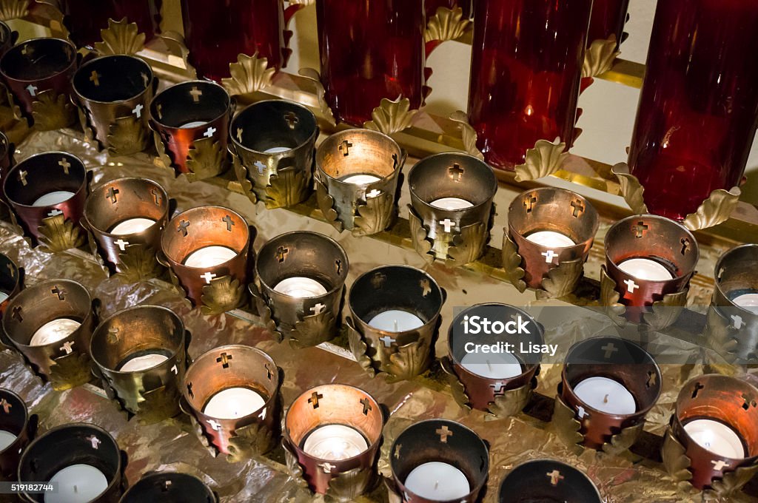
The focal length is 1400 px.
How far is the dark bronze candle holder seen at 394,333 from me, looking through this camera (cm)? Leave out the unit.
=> 79.6
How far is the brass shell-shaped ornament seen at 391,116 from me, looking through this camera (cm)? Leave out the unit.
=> 88.1
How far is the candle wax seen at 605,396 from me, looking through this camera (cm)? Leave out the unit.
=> 82.5
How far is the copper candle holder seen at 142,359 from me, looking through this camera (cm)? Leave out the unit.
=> 87.8
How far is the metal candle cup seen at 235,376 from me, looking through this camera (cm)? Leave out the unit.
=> 86.5
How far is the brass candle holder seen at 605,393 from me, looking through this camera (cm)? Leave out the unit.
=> 82.7
